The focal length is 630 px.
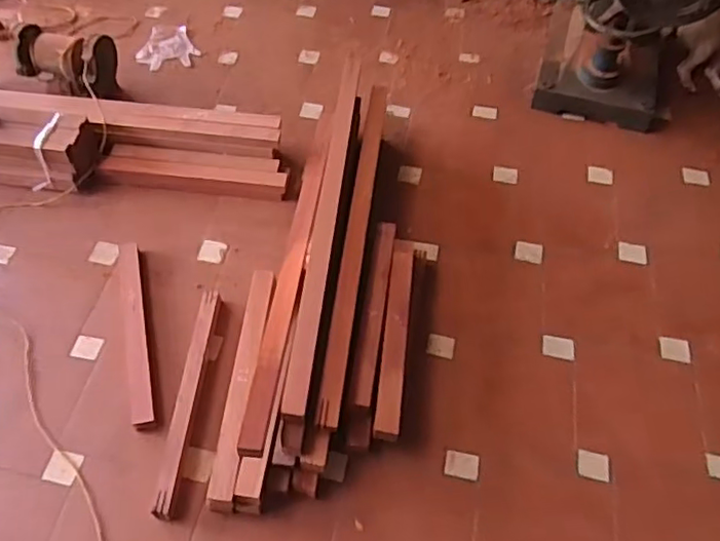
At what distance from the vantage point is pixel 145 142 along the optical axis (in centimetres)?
195.3

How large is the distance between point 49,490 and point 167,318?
48.1cm

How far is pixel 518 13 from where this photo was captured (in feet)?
8.011

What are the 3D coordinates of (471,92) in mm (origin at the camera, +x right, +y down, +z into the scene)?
(395, -632, 2241)

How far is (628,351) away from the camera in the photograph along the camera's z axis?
1.702 m

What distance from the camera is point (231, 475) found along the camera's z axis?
135.9 centimetres

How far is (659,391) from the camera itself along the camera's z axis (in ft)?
5.384

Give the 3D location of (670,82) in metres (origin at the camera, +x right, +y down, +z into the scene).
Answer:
(1.067, -0.651, 2.218)

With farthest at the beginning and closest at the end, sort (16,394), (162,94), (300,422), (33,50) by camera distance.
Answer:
1. (162,94)
2. (33,50)
3. (16,394)
4. (300,422)

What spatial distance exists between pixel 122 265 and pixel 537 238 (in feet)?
3.938

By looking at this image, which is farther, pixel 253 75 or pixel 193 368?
pixel 253 75

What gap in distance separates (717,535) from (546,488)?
36.2 centimetres

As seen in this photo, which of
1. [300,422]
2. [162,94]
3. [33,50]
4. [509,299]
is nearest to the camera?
[300,422]

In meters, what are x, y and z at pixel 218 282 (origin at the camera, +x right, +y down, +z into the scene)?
(-0.394, 0.034, 1.730)

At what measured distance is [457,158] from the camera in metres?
2.057

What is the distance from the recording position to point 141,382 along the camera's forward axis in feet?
5.022

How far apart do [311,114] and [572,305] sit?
1057 mm

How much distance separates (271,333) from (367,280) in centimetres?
29.8

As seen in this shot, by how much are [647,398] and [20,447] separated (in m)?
1.526

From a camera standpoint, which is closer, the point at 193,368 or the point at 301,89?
the point at 193,368

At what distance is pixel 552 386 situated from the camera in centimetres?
166.3

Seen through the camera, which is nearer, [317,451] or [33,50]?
[317,451]

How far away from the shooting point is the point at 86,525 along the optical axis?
4.449 feet
